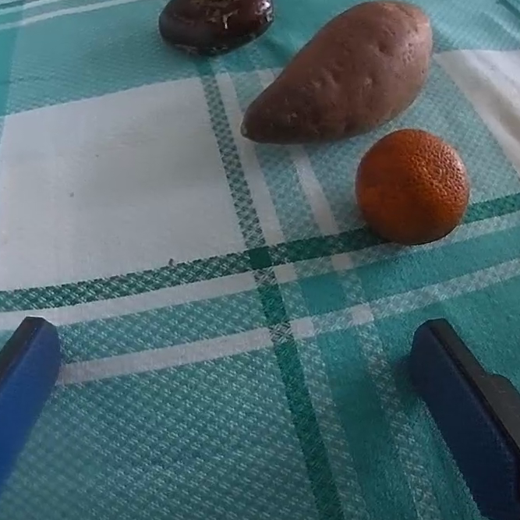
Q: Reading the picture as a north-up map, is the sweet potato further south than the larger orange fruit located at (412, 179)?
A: no
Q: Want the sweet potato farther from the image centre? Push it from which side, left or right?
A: left
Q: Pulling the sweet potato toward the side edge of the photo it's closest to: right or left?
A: right
